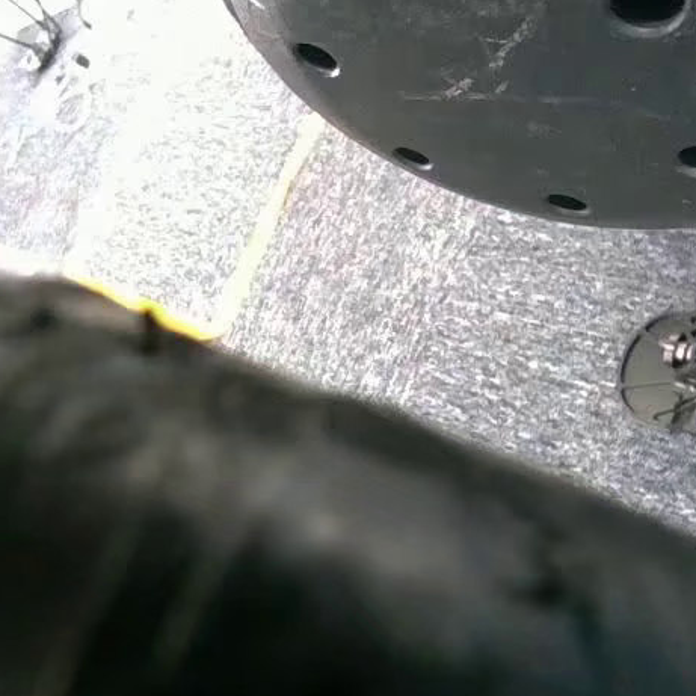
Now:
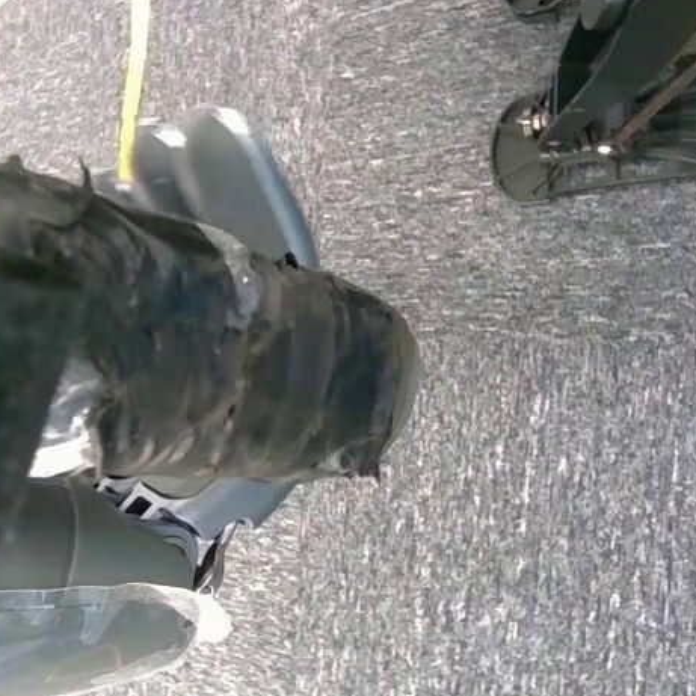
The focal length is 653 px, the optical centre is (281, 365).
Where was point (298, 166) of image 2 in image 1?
[424, 289]
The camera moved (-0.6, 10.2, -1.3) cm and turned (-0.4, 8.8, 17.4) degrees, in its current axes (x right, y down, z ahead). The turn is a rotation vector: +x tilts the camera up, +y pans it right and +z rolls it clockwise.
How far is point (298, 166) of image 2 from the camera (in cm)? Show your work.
Match in image 1: (424, 289)
Lens distortion: small
Without the rotation = (424, 289) rotated by (0.4, -8.8, -17.4) degrees = (294, 262)
Shift in y = 262 - 166 = 96 px
Pixels from centre = 262 - 365 = -103 px
Depth = (focal length * move down - pixels from centre * move ahead) / shift = (653 * 10.2 - (-103) * (-1.3)) / 96 = (6660.6 - 133.9) / 96 = 6526.7 / 96 = 68.0 cm
